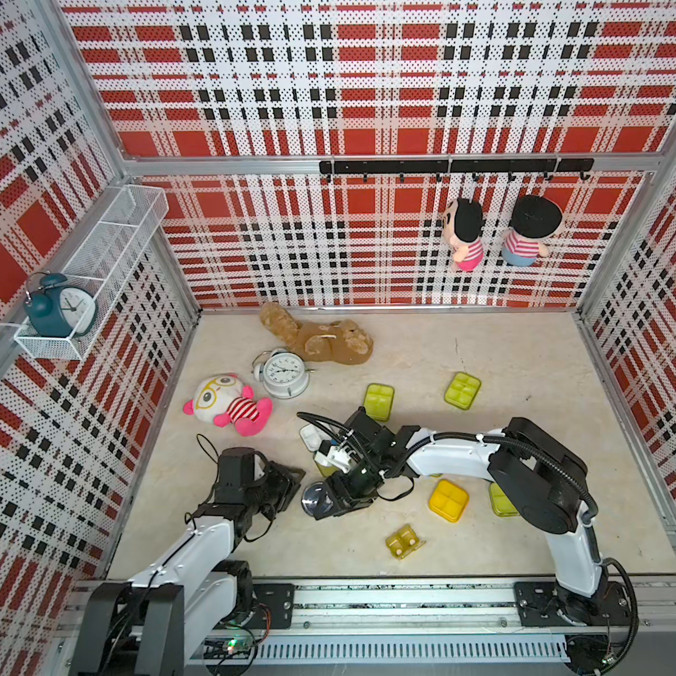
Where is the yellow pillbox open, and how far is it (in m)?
(448, 501), 0.865 m
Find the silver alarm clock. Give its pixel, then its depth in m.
(283, 373), 1.045 m
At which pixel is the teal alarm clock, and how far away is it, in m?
(53, 308), 0.623 m
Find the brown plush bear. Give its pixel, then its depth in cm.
(341, 342), 103.5 cm
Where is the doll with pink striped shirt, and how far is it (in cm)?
(463, 227), 97.3 cm
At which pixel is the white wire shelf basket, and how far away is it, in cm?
(75, 311), 66.3 cm
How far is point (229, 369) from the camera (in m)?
1.108
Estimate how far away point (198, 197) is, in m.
0.998
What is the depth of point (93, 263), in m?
0.803
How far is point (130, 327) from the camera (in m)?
0.972
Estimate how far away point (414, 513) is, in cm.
86.0
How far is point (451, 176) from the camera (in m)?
0.964
